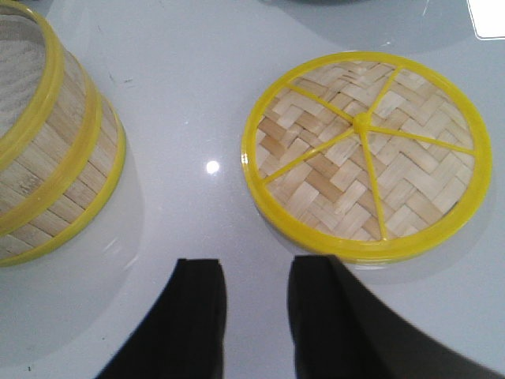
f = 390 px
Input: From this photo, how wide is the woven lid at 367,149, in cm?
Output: About 21.7 cm.
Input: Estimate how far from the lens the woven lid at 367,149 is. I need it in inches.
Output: About 13.1 in.
